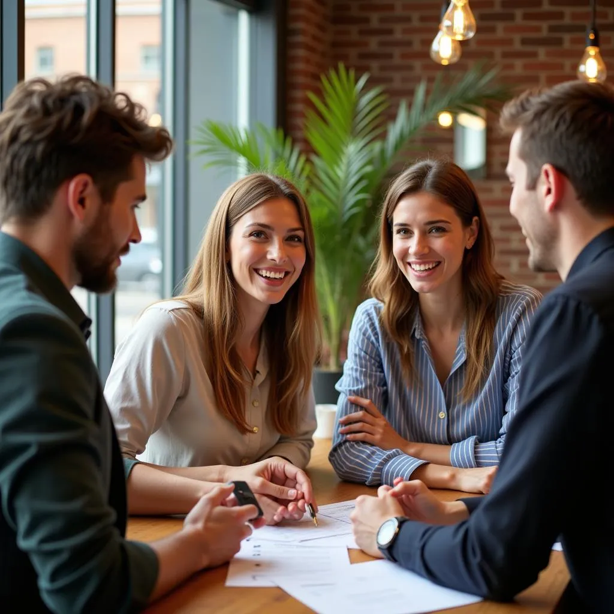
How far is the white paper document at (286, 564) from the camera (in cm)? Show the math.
Endpoints: (229, 563), (349, 563)
Real size: about 21.6 cm
Apparent size = 349 - 229 = 120 px
Focal length: about 850 px
Depth = focal length * real size / apparent size = 850 * 21.6 / 120 = 153.0 cm
